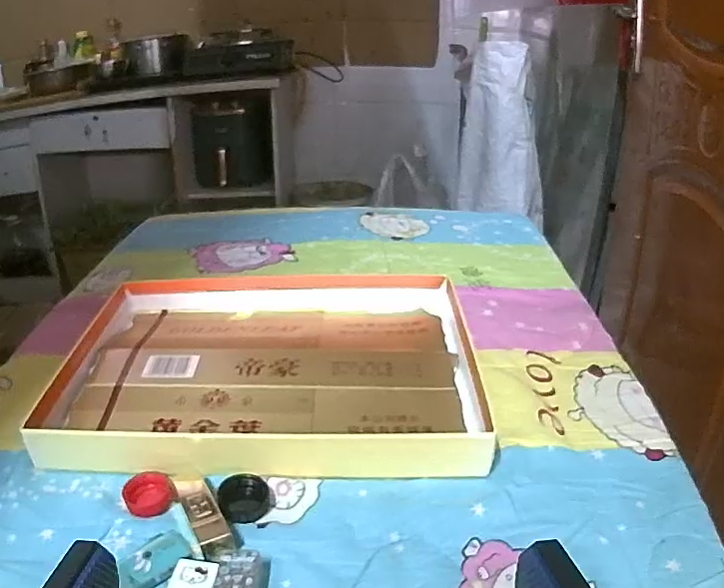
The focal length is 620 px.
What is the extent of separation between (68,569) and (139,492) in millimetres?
259

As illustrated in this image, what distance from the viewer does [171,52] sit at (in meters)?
1.81

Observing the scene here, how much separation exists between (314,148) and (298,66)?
0.32 m

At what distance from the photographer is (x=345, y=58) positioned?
2164 mm

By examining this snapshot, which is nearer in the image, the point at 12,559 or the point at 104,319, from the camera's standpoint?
the point at 12,559

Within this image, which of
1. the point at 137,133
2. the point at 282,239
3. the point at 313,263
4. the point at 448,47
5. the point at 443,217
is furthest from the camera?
the point at 448,47

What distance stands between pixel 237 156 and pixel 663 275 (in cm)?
136.0

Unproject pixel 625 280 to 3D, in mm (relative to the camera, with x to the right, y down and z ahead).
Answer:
(545, -42, 1199)

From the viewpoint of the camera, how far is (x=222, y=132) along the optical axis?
1883 millimetres

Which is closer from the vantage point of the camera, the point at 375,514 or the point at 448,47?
the point at 375,514

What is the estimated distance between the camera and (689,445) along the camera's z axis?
0.82 meters

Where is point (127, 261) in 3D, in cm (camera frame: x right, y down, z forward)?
(-27.3, -4.4, 68.7)

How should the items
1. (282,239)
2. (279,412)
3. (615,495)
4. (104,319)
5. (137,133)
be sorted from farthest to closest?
(137,133) > (282,239) > (104,319) > (279,412) > (615,495)

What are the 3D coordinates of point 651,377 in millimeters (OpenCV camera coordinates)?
(521, 135, 1015)

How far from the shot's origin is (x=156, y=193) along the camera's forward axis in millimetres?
2107

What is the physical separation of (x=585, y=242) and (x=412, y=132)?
0.93m

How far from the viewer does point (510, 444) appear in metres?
0.38

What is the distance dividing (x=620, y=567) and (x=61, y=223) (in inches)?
83.37

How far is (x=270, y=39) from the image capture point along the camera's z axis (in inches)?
68.16

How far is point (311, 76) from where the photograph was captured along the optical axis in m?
2.19

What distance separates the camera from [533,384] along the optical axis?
1.469 ft

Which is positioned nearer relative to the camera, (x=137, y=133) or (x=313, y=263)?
(x=313, y=263)

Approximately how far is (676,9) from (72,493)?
1.08 meters
